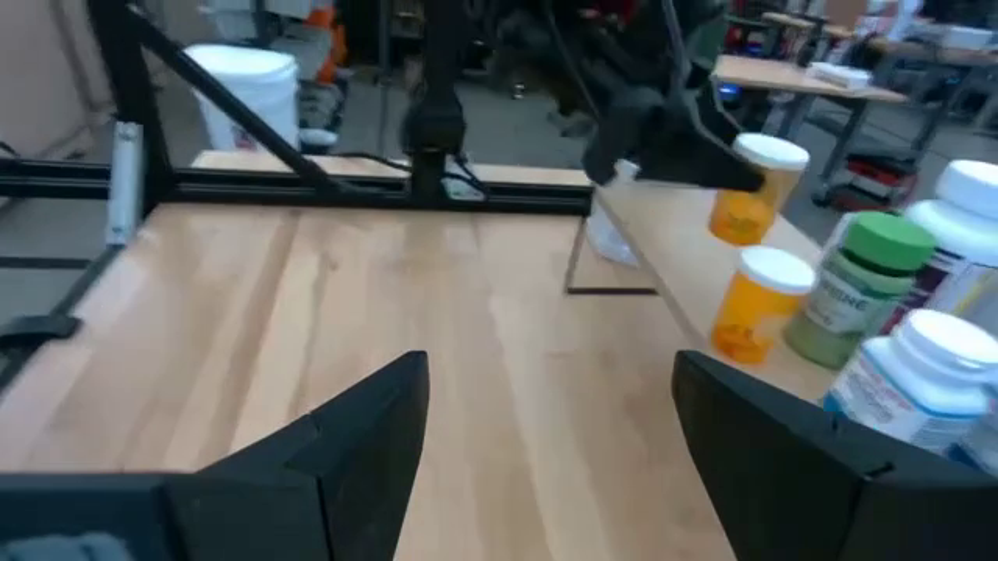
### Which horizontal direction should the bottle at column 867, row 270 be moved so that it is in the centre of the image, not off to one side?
left

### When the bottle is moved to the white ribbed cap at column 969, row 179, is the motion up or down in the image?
up

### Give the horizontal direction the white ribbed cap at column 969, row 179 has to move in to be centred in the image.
left

